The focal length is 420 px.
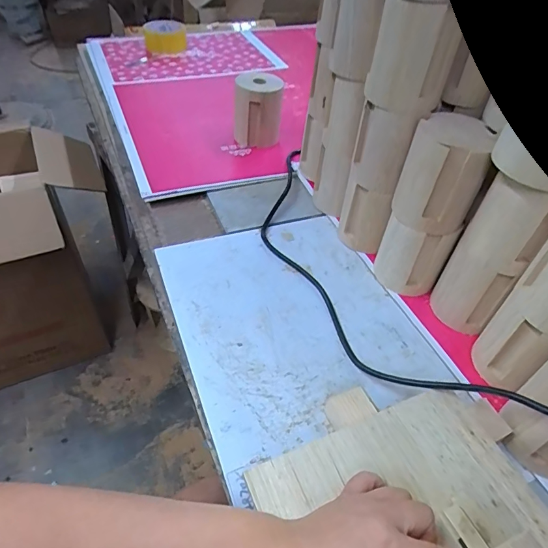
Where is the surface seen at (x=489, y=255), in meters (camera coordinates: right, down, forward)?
(0.216, -0.019, 0.424)

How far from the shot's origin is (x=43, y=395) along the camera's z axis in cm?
113.6

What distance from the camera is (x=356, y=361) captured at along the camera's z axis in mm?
452

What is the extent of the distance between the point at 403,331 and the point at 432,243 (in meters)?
0.106

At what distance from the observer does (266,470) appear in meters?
0.337

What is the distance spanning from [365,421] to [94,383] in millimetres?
989

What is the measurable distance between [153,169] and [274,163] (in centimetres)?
21.7

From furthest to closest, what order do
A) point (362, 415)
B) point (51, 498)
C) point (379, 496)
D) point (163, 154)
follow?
point (163, 154), point (362, 415), point (379, 496), point (51, 498)

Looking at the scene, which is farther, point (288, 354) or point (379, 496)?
point (288, 354)

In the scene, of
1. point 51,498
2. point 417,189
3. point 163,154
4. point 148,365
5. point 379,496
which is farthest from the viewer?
point 148,365

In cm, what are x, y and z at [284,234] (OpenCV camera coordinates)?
(1.5, -5.6, 59.6)

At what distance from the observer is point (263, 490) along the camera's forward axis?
328 mm

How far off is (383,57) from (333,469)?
0.385 metres

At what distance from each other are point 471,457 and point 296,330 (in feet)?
0.672

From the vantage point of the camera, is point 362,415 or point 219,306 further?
point 219,306

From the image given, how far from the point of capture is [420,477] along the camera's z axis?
1.123 ft

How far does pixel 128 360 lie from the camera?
1.212 meters

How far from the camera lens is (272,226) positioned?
0.599 m

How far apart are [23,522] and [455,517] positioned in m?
0.285

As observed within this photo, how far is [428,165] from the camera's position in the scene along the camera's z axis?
0.416m

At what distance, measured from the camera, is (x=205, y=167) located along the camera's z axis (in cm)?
78.8

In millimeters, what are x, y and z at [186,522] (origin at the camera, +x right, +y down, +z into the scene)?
(-53, 152, 258)

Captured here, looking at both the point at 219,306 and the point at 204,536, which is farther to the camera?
the point at 219,306
